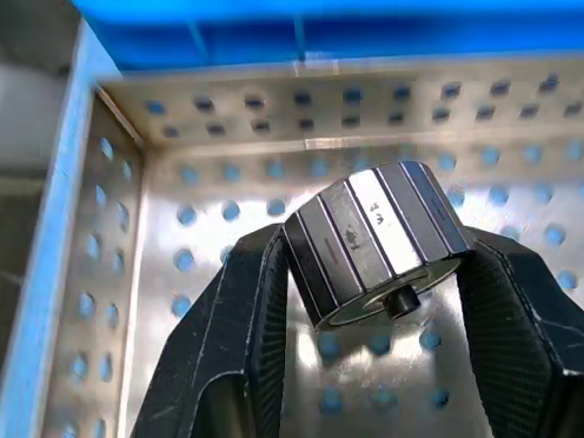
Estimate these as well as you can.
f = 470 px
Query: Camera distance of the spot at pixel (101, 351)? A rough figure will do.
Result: Roughly 5in.
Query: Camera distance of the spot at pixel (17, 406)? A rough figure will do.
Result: Roughly 5in.
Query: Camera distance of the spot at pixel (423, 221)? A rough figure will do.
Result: Roughly 3in.
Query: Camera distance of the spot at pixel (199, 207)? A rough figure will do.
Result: Roughly 6in.
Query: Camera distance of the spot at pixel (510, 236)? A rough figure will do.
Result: Roughly 5in.
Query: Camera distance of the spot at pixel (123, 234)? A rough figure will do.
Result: Roughly 5in.
